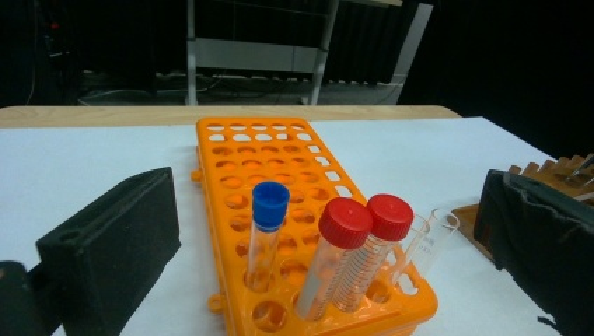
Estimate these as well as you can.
Is the camera closer to the orange rack @ x=280, y=203 than to point x=171, y=114? Answer in JSON.
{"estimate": true}
Give the depth of the blue-capped tube @ x=266, y=234 relative to the camera. Measure in cm. Answer in JSON.
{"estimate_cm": 13.9}
From the camera's viewpoint, is point x=109, y=186 closer in than point x=484, y=97? Answer in JSON.
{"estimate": true}
Range to point x=587, y=182? Measure in cm. Answer in JSON.
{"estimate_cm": 26.5}
So how far away from us is point x=238, y=165 in this picture? Measure in cm. Answer in JSON.
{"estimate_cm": 26.2}
